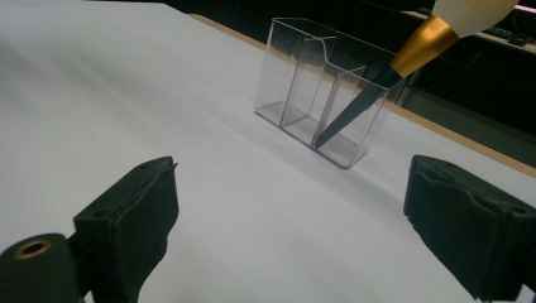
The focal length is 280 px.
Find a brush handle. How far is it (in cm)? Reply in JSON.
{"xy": [387, 78], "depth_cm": 23.0}
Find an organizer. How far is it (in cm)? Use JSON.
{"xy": [320, 66], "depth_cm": 23.9}
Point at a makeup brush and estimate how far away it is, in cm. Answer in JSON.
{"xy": [460, 18], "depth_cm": 19.3}
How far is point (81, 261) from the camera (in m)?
0.058
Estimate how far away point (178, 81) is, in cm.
33.4
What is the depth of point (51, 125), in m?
0.222
